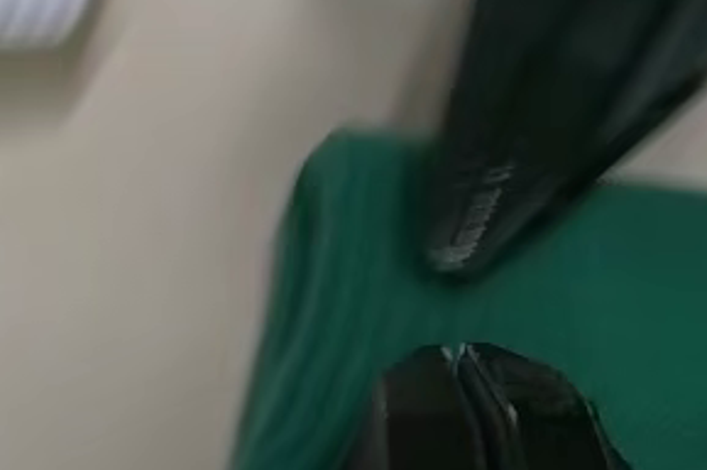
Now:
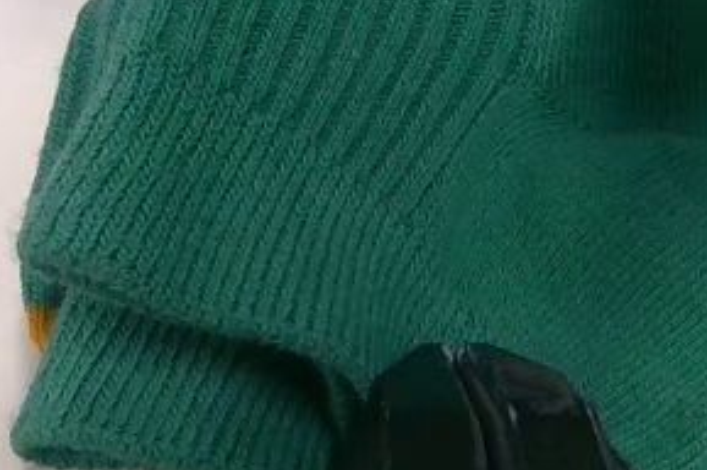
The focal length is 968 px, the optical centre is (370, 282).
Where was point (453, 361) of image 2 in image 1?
on the gripper
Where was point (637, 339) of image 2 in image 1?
out of view
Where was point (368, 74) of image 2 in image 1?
out of view
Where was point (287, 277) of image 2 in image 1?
out of view
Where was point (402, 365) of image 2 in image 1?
on the gripper
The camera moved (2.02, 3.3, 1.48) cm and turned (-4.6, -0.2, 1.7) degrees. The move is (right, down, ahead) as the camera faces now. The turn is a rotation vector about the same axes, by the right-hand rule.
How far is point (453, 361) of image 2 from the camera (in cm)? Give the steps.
In image 1: it moves with the camera, so can't triangulate
Depth by eye ≈ 9.0 cm
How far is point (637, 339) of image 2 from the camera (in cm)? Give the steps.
In image 1: out of view, so can't triangulate
Depth by eye ≈ 10.0 cm
